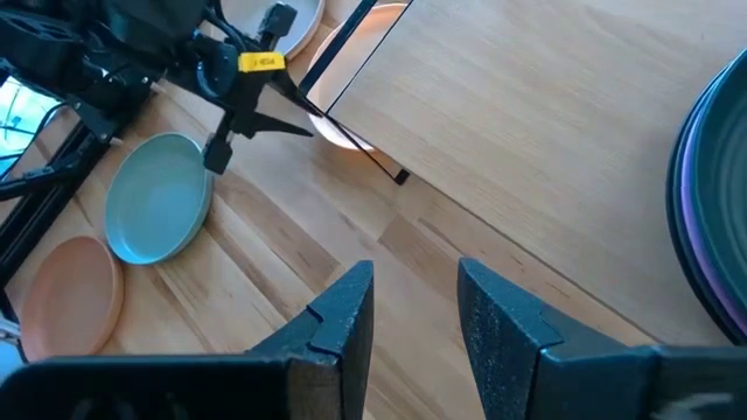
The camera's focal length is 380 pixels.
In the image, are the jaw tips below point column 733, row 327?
No.

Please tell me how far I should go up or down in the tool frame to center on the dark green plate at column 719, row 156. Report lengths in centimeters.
Up 2 cm.

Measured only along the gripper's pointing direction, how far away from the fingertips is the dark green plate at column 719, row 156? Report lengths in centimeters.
6 cm.

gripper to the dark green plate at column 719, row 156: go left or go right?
Right.

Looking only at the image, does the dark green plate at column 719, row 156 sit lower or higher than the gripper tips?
Higher.

